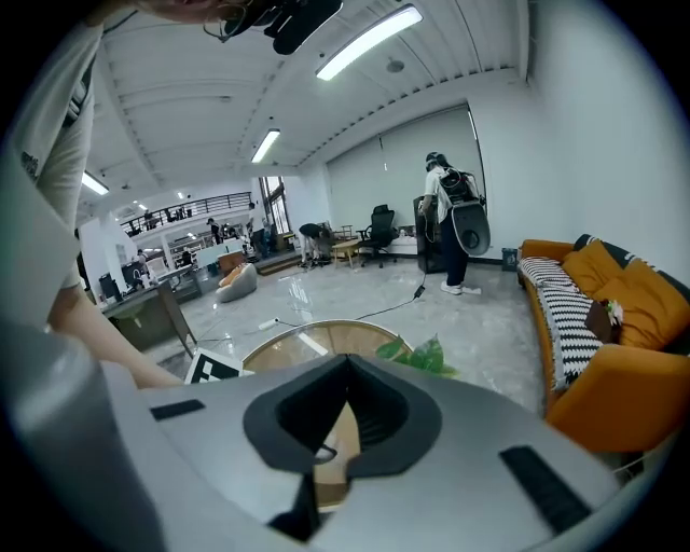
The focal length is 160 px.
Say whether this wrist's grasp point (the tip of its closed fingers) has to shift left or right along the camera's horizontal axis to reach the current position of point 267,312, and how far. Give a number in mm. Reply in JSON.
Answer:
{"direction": "left", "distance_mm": 1027}

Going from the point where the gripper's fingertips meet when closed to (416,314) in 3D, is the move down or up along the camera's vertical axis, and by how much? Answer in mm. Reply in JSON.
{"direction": "down", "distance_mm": 291}

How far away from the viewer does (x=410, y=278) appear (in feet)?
7.288

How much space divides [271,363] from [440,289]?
6.000 feet

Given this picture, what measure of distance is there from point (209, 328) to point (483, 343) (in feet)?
9.501

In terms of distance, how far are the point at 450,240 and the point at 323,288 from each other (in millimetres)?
1793

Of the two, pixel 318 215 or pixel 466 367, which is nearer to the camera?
pixel 466 367

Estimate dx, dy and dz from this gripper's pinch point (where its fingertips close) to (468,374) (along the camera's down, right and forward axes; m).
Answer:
(0.499, 0.686, 0.600)

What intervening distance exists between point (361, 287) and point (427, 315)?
3.485 ft

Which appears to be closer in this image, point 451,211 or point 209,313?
point 451,211

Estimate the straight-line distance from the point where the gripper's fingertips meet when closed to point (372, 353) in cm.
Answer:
50.8

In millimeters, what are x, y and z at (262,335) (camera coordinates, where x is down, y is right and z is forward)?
(597, -851, 1472)

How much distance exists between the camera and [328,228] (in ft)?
14.989

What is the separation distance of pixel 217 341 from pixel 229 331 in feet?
0.614

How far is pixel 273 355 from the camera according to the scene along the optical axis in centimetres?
59.4

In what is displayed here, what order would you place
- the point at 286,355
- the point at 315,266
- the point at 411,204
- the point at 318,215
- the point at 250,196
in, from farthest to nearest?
the point at 250,196 > the point at 318,215 > the point at 315,266 > the point at 411,204 > the point at 286,355

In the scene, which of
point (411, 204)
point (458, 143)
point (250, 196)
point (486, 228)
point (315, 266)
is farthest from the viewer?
point (250, 196)

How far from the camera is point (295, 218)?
546.1cm

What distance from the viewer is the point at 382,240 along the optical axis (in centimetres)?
314.3

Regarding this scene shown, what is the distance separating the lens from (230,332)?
5.199ft

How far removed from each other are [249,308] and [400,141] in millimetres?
4008

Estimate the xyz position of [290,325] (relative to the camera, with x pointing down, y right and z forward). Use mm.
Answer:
(504, -588, 1595)

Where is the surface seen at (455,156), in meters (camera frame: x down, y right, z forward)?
(-2.002, 1.807, 2.062)

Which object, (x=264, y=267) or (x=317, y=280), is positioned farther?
(x=264, y=267)

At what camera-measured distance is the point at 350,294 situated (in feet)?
6.800

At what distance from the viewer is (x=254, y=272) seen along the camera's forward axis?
3.047 m

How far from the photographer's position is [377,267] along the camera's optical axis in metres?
2.994
